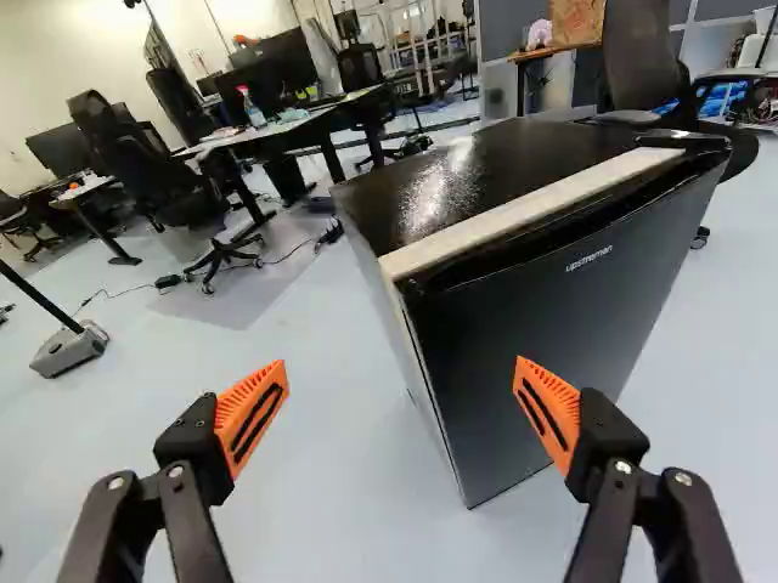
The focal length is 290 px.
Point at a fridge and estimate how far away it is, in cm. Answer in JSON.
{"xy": [547, 334], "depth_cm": 42.3}
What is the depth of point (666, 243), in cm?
41.1
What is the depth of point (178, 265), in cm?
272.6
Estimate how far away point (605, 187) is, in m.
0.353
